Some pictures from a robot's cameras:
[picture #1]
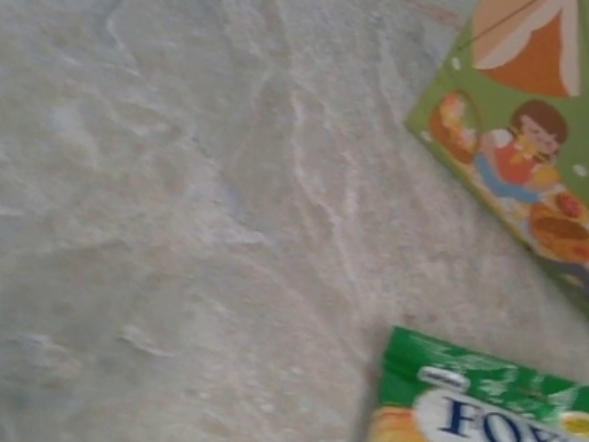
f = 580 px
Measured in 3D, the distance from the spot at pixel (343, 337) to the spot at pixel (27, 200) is 169 millimeters.
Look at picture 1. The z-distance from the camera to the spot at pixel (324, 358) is 284 millimeters.
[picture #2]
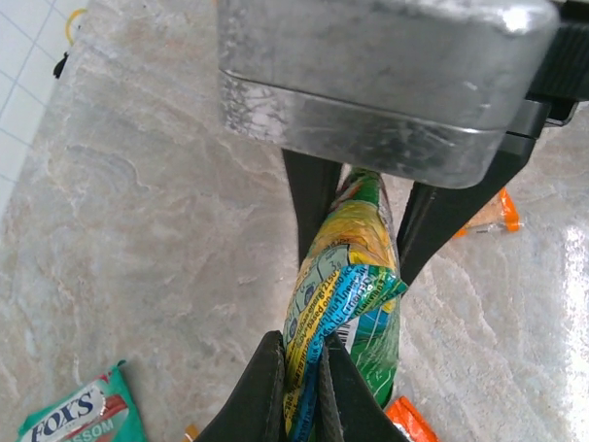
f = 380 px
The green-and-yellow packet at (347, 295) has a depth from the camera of 85 millimeters.
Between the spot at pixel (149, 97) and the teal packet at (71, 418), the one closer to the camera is the teal packet at (71, 418).
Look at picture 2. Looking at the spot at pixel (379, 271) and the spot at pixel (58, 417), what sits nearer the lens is the spot at pixel (379, 271).
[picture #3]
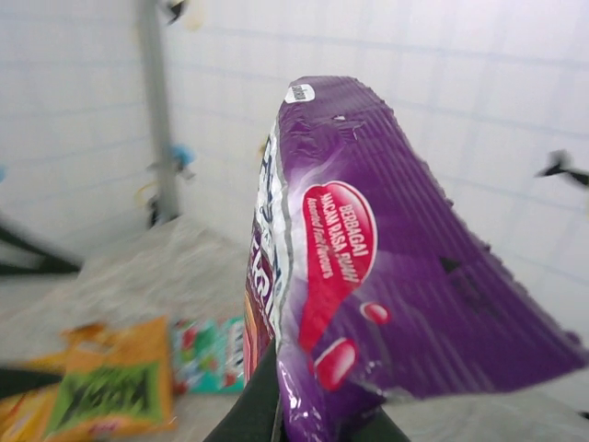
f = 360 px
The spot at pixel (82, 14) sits 671 millimeters from the camera.
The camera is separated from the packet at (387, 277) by 70 millimeters.
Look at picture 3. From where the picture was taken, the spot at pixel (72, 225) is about 791 millimeters away.
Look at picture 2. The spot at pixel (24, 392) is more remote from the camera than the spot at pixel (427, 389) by 103 millimeters.
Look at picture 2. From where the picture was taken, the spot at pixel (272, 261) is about 398 millimeters away.
